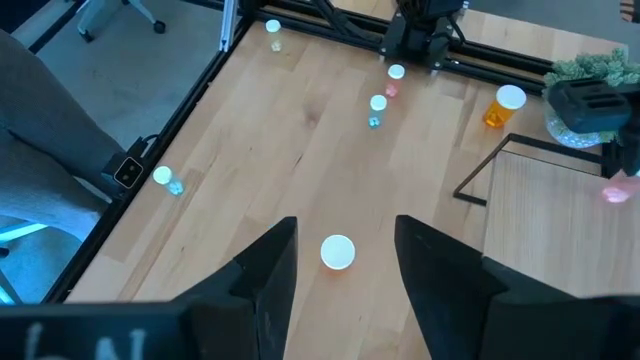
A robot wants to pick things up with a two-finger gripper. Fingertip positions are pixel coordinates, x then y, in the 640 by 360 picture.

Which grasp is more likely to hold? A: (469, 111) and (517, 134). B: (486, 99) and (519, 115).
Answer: B

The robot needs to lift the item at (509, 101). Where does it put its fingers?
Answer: [[485, 97], [520, 117]]

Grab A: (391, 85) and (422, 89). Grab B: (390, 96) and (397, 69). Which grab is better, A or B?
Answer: B

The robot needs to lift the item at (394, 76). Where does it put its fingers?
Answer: [[381, 80], [406, 85]]

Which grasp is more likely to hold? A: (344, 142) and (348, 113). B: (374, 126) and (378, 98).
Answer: B

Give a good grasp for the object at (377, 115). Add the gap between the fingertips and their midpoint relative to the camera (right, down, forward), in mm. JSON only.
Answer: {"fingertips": [[368, 105], [385, 119]], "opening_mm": 40, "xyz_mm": [101, -115, 559]}

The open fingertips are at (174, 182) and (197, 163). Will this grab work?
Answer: No

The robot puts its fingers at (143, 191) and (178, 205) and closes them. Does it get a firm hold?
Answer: No

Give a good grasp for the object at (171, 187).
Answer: [[158, 192], [181, 172]]

